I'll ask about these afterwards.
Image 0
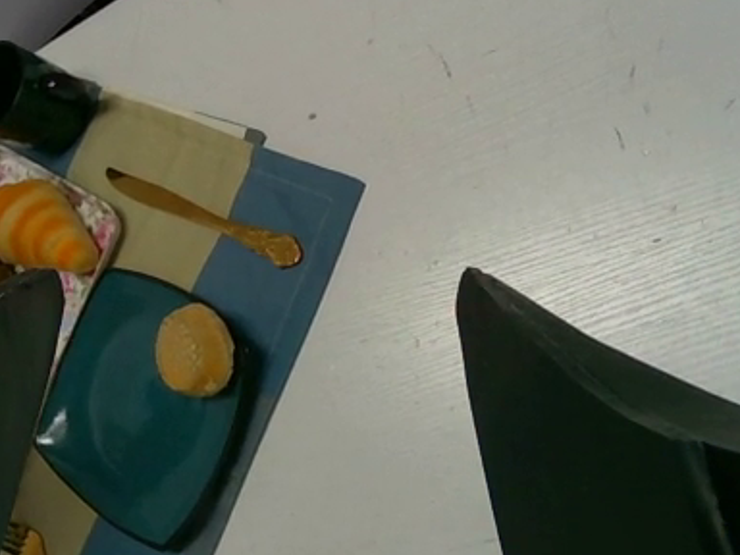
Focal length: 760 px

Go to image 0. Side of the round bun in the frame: left.
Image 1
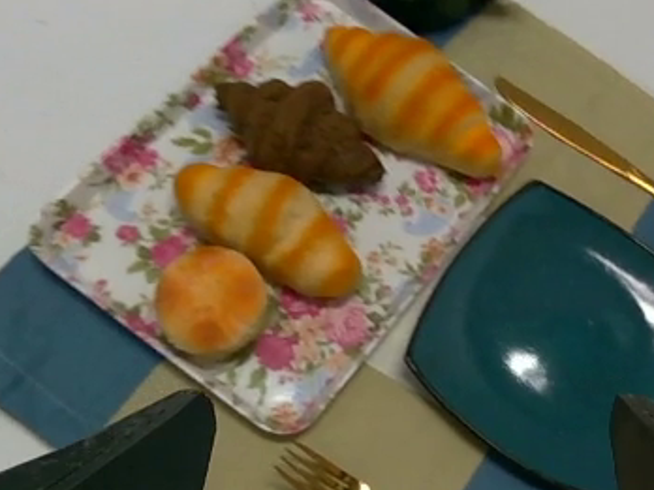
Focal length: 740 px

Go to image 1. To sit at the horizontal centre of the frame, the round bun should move right.
